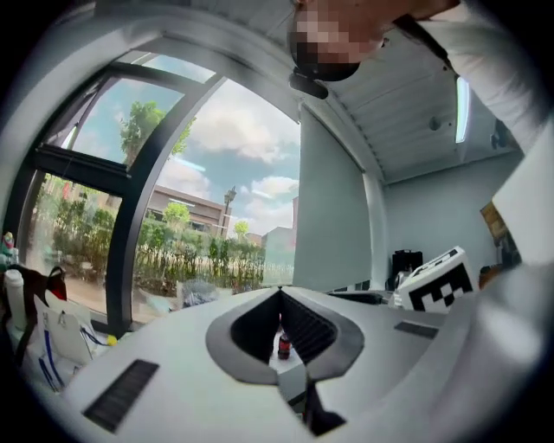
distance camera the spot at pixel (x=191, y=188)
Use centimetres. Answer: 57.6
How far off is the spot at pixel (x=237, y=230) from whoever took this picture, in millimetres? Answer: 688
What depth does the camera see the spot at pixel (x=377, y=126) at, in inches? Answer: 54.5
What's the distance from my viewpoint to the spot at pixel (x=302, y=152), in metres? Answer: 0.977
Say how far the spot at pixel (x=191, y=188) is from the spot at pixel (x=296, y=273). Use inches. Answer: 28.8
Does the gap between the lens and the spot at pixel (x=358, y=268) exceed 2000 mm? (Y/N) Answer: N.
